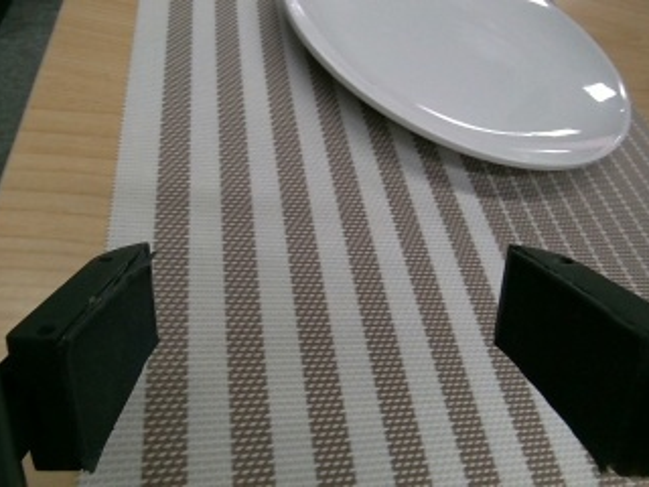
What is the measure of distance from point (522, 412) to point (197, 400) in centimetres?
10.4

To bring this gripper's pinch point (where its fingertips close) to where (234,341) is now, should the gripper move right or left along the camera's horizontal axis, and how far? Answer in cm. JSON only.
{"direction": "left", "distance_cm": 2.7}

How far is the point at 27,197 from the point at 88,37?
88 millimetres

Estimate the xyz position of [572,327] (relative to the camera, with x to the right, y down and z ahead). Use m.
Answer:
(0.042, 0.014, 0.077)

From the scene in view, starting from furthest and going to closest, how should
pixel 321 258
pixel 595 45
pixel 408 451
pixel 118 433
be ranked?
pixel 595 45
pixel 321 258
pixel 408 451
pixel 118 433

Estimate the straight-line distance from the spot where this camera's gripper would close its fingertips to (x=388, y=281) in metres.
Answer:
0.052

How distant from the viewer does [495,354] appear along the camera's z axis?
0.158 metres

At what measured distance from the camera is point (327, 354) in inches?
5.44

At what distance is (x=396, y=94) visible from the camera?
225 mm

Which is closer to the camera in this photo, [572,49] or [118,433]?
[118,433]

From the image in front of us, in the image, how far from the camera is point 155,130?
0.165 meters

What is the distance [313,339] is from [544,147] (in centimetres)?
15.5

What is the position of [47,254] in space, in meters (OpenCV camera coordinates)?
(-0.085, 0.003, 0.127)

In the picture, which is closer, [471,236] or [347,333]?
[347,333]

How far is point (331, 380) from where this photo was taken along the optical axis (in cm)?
13.4

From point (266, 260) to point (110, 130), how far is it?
7.8 cm

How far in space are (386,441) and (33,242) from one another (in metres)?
0.122

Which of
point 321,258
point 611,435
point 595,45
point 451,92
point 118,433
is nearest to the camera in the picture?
point 611,435

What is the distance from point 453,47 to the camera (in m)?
0.269

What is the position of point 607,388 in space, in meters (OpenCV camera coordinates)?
(0.043, 0.022, 0.071)

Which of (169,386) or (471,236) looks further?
(471,236)

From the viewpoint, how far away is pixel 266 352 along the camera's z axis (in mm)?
132

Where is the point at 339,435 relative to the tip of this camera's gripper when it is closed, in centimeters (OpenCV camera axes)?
(0.4, 4.7, 1.2)

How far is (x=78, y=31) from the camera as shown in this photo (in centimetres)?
18.2

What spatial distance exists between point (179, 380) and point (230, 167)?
8.2 centimetres

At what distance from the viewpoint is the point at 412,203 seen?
0.186 metres

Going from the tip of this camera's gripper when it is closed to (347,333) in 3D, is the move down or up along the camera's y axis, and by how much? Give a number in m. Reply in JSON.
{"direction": "down", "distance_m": 0.022}
